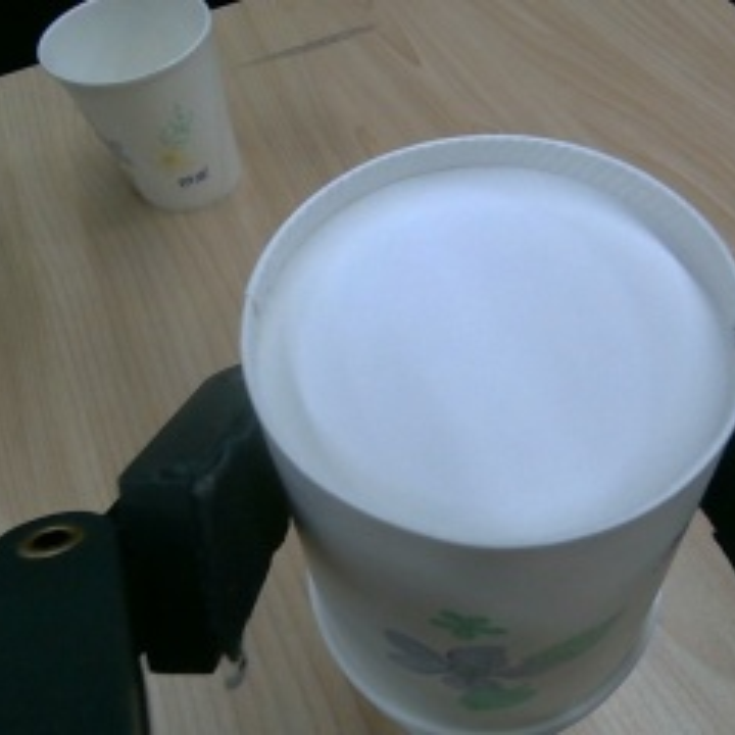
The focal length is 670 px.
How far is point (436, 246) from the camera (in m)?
0.081
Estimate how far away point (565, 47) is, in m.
0.394
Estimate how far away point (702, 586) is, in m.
0.227
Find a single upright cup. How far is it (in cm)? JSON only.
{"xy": [145, 96], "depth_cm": 27.5}
